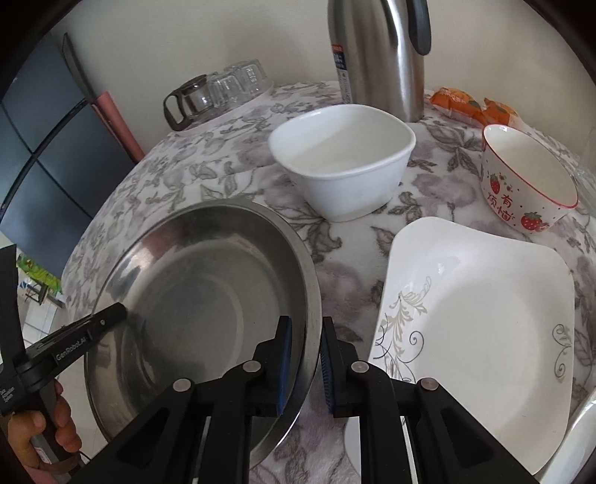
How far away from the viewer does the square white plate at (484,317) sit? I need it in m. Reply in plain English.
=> The depth of the square white plate at (484,317) is 0.116 metres.
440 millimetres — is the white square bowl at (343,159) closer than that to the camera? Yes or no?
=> yes
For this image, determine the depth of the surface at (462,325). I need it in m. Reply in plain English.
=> The surface at (462,325) sits 0.119 metres from the camera.
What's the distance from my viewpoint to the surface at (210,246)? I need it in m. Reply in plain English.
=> The range from the camera to the surface at (210,246) is 0.199 metres.
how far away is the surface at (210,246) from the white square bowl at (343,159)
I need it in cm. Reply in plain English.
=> distance from the white square bowl at (343,159) to the surface at (210,246) is roughly 16.2 centimetres
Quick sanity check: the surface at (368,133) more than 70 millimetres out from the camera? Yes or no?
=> yes
